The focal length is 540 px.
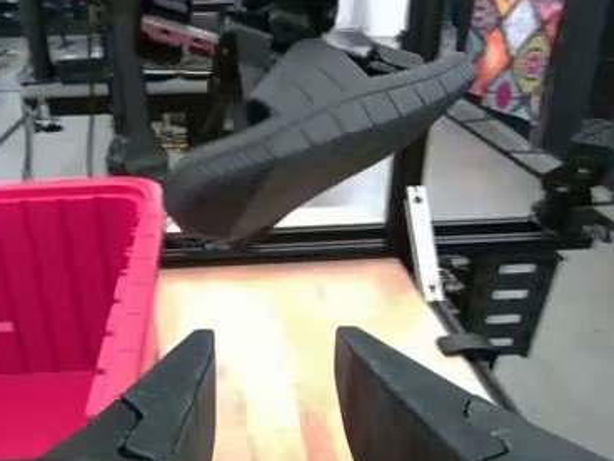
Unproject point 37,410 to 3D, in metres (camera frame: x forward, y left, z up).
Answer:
(0.459, 0.247, -0.165)

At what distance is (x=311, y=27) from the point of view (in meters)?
0.33

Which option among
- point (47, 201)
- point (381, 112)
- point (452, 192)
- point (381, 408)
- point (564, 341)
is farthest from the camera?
point (452, 192)

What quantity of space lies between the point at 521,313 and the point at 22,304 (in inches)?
26.88

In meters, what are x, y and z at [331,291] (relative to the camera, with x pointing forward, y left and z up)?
(0.683, -0.027, -0.076)

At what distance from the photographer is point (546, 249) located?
0.80 m

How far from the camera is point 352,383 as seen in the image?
0.10 meters

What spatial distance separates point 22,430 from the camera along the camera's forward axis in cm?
43.8

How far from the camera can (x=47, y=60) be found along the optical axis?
107.7 cm

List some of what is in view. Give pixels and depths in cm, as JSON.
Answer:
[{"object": "held slide", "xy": [321, 129], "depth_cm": 27.8}]

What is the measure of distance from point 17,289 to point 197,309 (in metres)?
0.22

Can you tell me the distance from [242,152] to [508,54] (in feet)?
13.30

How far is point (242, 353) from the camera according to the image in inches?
22.17

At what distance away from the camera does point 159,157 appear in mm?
682

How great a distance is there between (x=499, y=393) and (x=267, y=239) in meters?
0.36

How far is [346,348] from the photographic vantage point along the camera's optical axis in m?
0.10

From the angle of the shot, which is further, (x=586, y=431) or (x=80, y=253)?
(x=586, y=431)

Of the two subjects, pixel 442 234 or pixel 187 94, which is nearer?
pixel 442 234
